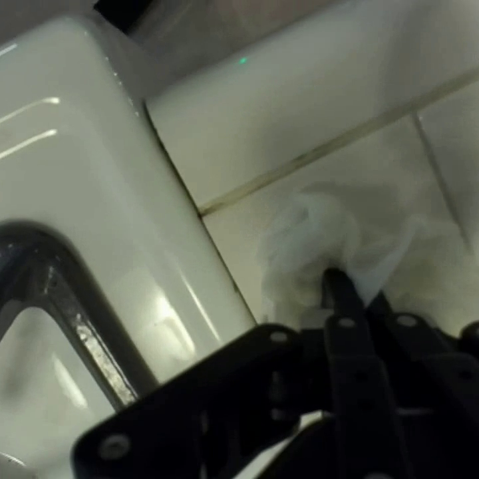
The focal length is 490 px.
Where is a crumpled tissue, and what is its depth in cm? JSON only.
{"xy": [310, 240], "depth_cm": 16.4}
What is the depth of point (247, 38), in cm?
98.2
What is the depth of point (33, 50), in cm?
14.9
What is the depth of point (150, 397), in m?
0.098
